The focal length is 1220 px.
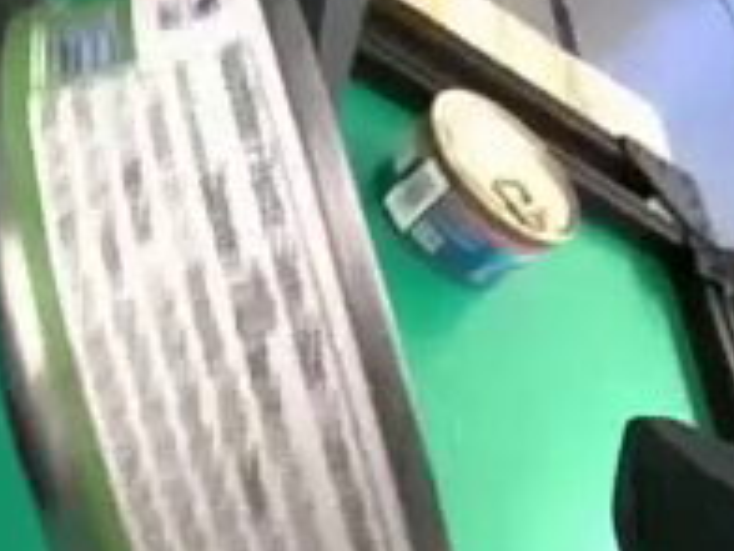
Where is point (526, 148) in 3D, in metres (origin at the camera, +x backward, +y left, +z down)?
(-0.587, -0.071, -0.059)

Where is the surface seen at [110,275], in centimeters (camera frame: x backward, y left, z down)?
(-10.1, 2.2, 0.0)

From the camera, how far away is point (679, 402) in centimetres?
63.4

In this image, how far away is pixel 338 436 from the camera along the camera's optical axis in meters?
0.103

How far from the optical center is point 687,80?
3.938 m

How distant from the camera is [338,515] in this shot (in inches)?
4.11

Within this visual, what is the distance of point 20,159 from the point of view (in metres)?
0.104

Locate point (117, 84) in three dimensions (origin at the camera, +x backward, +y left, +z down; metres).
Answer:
(-0.106, 0.022, -0.017)

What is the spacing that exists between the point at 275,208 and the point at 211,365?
0.014 metres

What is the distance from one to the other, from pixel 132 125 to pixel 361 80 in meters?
0.528

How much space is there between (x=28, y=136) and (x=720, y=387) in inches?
23.34

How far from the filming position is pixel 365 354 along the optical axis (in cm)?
10.2

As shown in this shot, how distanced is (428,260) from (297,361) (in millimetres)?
458

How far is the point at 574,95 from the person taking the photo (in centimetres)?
75.0

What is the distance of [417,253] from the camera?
1.827 feet

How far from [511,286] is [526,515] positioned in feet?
0.453

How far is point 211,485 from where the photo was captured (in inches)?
4.04
